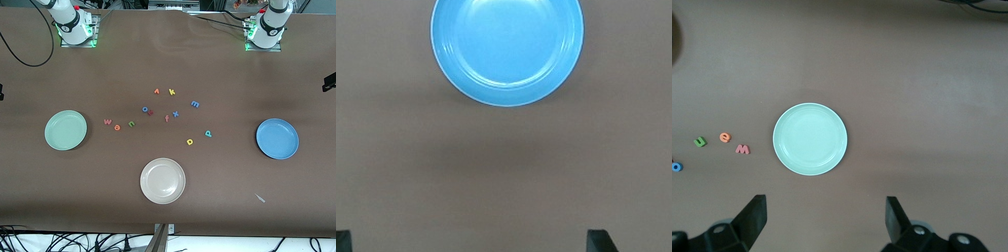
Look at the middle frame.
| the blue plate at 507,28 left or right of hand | Right |
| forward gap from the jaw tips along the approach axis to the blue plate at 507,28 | 14.9 inches |
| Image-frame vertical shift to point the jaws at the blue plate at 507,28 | Up |
